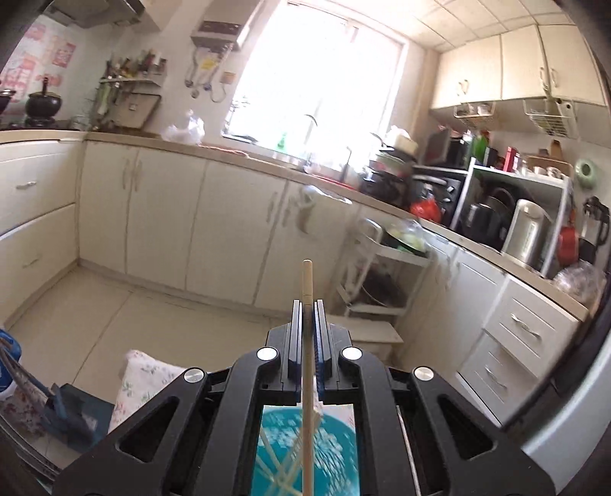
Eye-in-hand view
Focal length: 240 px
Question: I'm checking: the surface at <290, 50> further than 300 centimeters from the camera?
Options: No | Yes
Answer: No

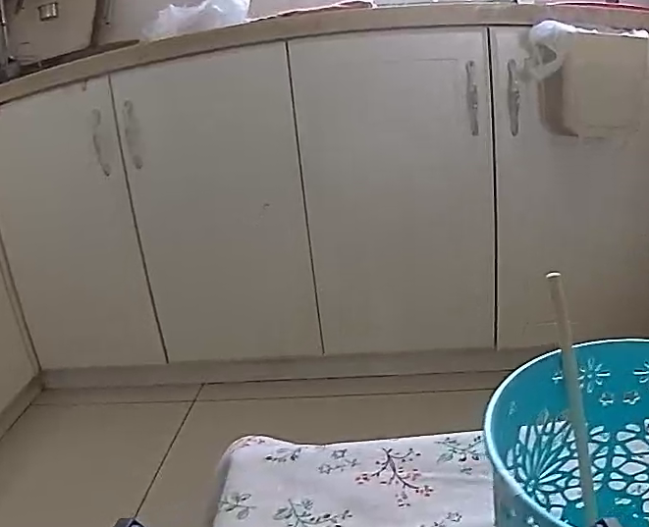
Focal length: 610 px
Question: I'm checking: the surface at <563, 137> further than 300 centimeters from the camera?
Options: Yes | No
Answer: No

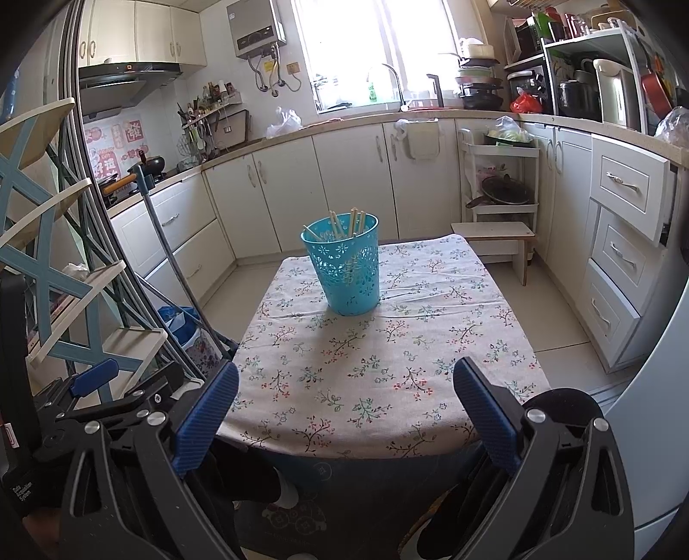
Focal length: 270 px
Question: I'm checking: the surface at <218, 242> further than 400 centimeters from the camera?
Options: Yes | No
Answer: No

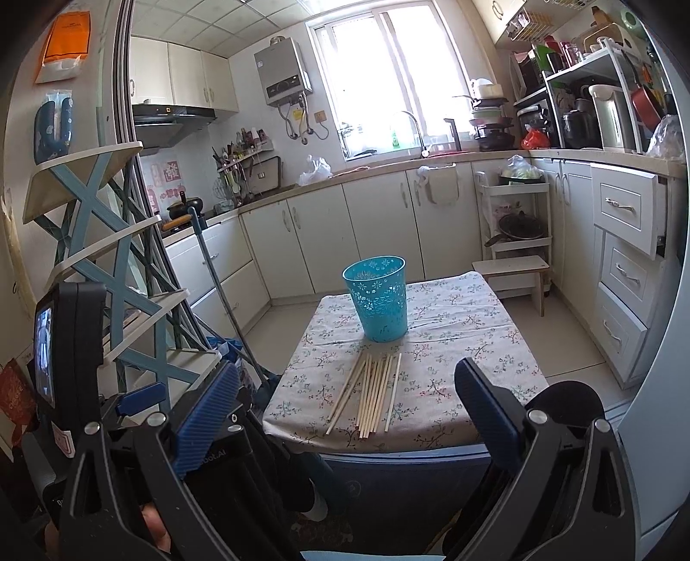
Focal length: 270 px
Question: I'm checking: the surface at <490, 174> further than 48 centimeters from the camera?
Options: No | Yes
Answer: Yes

